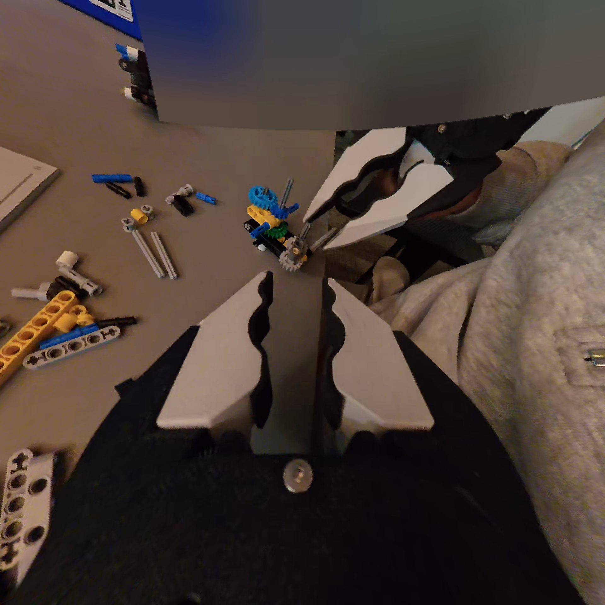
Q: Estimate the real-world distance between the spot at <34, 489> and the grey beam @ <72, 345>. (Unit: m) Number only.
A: 0.06
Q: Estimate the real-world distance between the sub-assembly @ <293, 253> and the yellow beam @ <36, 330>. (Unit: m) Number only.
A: 0.15
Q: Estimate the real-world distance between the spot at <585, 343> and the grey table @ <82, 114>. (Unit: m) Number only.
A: 0.36
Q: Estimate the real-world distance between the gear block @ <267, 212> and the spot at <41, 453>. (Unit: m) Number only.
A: 0.18
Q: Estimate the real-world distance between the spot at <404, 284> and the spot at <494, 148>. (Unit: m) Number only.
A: 0.15
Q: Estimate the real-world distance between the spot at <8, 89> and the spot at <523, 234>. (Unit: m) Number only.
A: 0.39
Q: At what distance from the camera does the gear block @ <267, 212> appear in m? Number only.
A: 0.19
